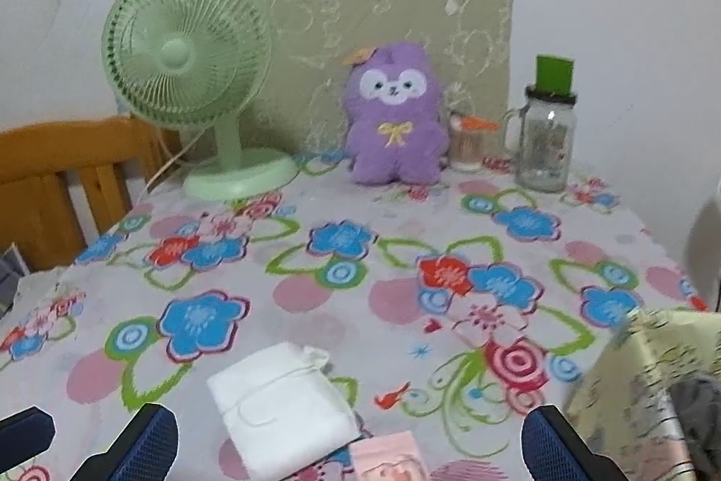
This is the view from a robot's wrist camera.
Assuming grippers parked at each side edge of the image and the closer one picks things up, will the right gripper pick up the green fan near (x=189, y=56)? No
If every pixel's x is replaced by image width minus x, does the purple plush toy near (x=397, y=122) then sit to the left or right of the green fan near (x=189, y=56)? Left
